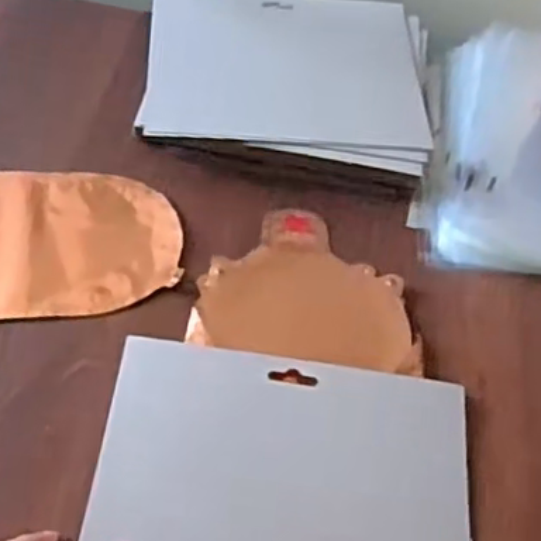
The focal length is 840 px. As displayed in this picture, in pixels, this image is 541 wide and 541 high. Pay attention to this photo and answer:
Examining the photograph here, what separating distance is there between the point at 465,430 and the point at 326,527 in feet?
0.312

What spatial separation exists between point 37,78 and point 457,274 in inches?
13.32

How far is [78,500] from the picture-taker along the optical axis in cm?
42.5

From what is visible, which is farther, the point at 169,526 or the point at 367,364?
the point at 367,364

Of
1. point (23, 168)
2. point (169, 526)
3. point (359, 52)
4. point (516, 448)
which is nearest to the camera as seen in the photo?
point (169, 526)

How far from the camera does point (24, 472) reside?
42.8cm

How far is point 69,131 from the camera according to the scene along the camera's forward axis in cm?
59.4

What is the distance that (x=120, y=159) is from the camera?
582mm

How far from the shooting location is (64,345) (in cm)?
47.8

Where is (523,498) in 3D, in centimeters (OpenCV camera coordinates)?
(13.4, 12.1, 46.0)

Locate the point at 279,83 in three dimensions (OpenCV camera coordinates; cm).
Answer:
(0.6, -13.8, 62.5)

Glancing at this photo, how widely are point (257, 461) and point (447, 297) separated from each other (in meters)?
0.165

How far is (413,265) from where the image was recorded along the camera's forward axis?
1.812ft

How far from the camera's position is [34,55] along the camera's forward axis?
0.638m

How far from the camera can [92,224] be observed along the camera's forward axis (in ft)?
1.746

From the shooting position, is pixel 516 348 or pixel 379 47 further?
pixel 379 47

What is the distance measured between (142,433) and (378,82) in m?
0.327

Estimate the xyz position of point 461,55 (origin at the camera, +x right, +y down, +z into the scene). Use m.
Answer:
(0.145, -0.164, 0.656)

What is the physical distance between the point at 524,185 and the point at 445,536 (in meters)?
0.249

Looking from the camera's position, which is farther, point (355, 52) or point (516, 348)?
point (355, 52)

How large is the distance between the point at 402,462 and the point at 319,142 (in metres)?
0.232

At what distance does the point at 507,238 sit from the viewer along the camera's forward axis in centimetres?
56.0

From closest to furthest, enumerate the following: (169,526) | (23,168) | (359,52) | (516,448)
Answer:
(169,526)
(516,448)
(23,168)
(359,52)
